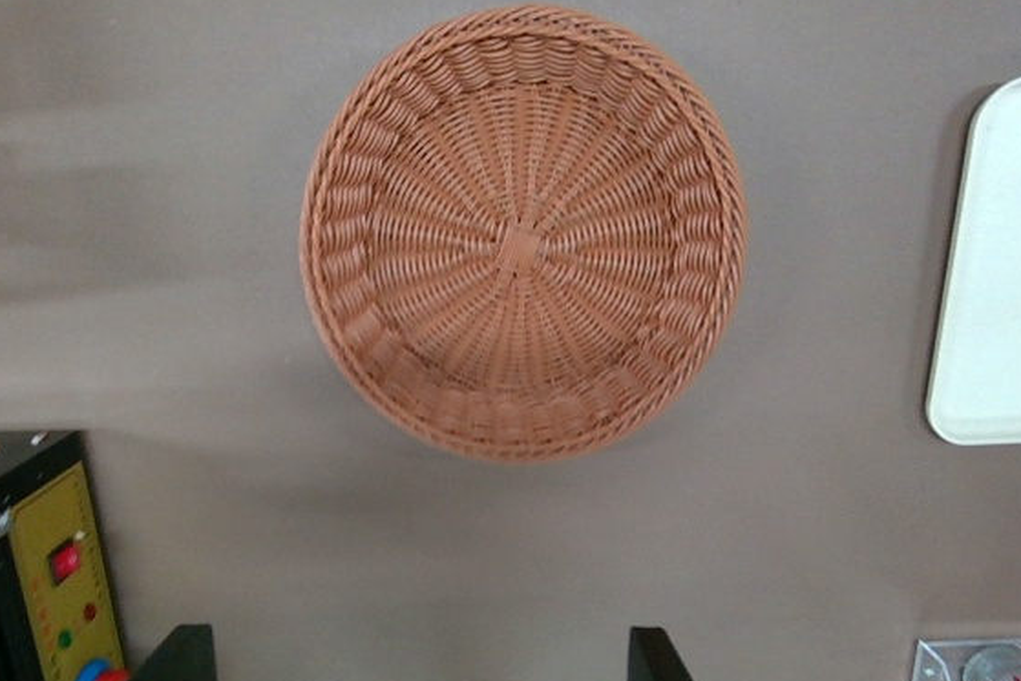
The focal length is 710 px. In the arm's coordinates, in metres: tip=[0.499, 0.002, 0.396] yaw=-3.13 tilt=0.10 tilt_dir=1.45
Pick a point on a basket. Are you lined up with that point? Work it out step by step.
Basket: pixel (525, 234)
Where the gripper would land: (466, 348)
Gap right in the picture ≈ 0.043 m
Gap up in the picture ≈ 0.083 m
Picture right, in the arm's axes = (cos(yaw), sin(yaw)) = (cos(-3.13), sin(-3.13)) = (-1.000, -0.012)
Picture up, in the arm's axes = (-sin(yaw), cos(yaw)) = (0.012, -1.000)
Move = gap right * picture right + gap up * picture up = 0.043 * (-1.000, -0.012) + 0.083 * (0.012, -1.000) = (-0.042, -0.084) m
Target = tip + move = (0.499, 0.002) + (-0.042, -0.084) = (0.457, -0.082) m
Length of the move = sqrt((-0.042)^2 + (-0.084)^2) = 0.094 m
Lined up (within 0.02 m)? 0.094 >= 0.02, so no
